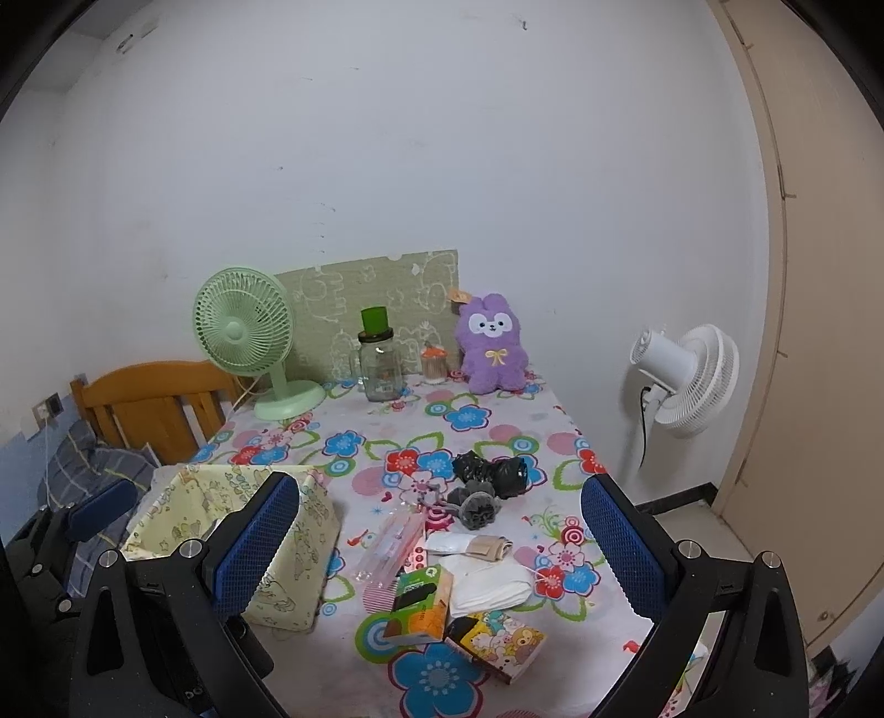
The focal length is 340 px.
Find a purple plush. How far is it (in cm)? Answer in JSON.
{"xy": [493, 342], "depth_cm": 67.9}
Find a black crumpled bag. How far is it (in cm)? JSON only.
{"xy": [491, 469], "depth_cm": 42.1}
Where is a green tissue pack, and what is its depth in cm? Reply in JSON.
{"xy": [423, 605], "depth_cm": 23.2}
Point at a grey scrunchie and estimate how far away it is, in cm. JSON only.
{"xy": [475, 503], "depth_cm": 35.1}
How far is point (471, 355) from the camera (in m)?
0.692
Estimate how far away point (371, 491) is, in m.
0.440
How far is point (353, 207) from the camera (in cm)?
67.5
